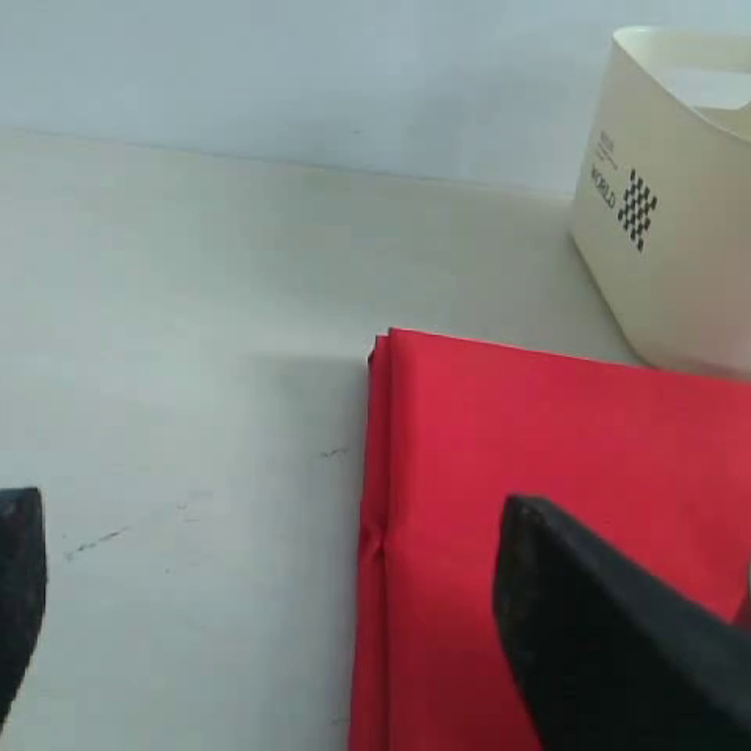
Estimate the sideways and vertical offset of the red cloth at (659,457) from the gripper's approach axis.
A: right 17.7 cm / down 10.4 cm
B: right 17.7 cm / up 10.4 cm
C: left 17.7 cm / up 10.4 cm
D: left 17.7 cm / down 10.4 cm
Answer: A
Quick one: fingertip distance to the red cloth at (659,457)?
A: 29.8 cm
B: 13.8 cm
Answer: A
